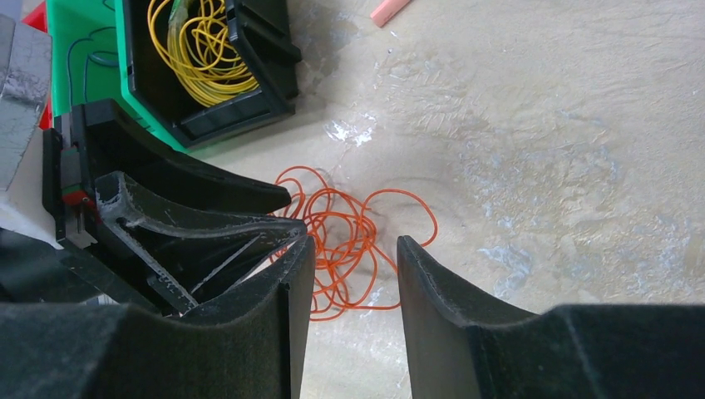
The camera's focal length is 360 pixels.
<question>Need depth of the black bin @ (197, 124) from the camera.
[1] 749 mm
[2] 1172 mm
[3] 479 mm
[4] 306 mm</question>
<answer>[4]</answer>
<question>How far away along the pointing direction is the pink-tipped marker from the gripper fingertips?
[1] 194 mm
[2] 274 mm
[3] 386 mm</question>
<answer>[1]</answer>
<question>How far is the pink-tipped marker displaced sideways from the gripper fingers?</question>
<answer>right 19 mm</answer>
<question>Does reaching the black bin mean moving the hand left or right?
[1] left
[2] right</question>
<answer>[1]</answer>
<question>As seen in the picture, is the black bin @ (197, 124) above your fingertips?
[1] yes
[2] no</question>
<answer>[1]</answer>
